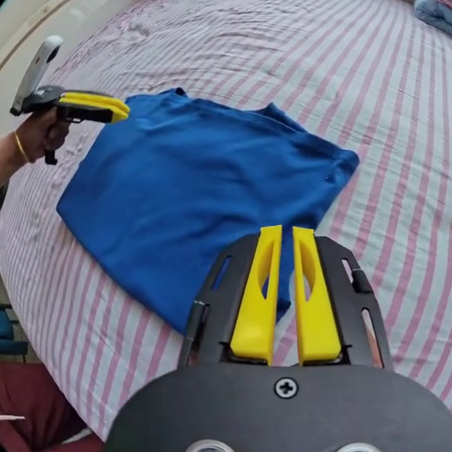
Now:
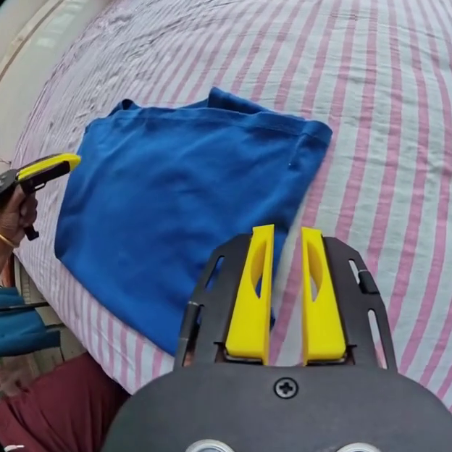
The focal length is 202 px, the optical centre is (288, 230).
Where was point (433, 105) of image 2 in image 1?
[412, 289]
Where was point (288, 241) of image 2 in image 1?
hidden
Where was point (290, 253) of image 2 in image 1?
hidden
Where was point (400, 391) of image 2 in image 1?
on the gripper
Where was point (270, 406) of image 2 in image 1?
on the gripper
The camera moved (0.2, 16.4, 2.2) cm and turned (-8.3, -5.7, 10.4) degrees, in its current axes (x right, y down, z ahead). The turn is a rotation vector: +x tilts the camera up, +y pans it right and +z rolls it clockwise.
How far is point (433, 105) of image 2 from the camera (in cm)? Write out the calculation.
In image 1: (412, 289)
Lens distortion: too large to triangulate
Depth by eye: about 18.1 cm
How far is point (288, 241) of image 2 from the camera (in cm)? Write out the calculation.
In image 1: hidden, so can't triangulate
Depth by eye: about 19.8 cm
